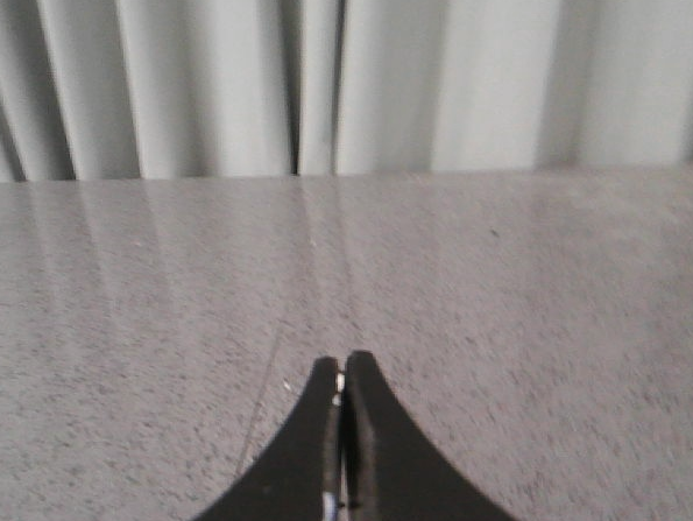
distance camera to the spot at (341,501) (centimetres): 9
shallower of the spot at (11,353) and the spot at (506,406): spot at (506,406)
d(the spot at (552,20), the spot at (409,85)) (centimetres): 17
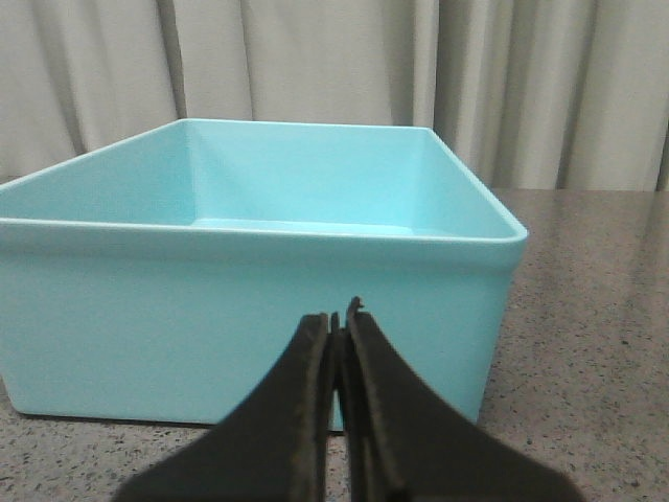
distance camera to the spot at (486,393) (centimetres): 27
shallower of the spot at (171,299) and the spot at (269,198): spot at (171,299)
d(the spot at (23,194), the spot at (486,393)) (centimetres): 26
